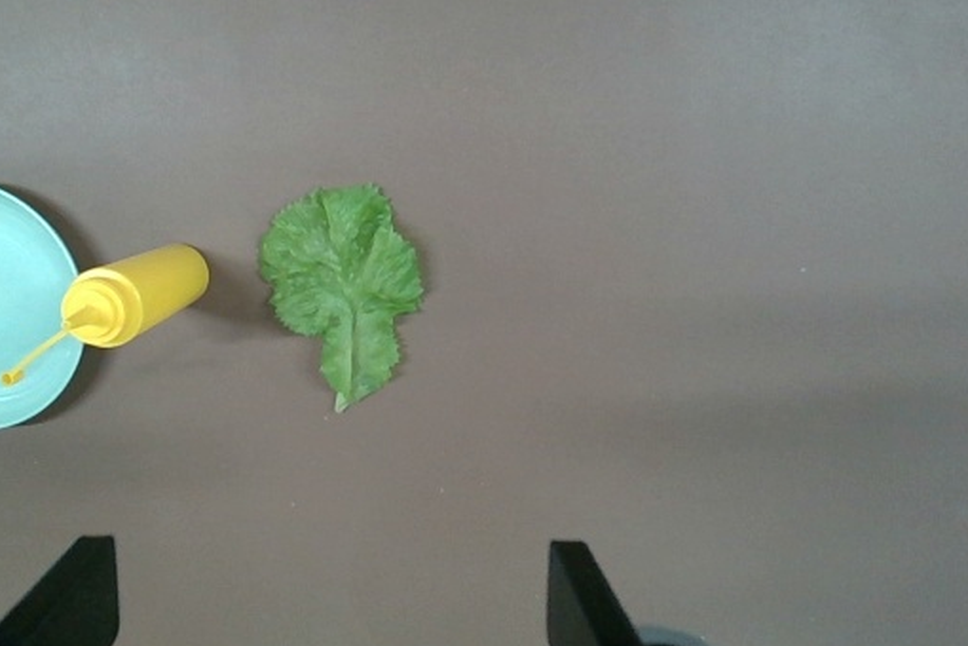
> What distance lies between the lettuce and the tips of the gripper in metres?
0.386
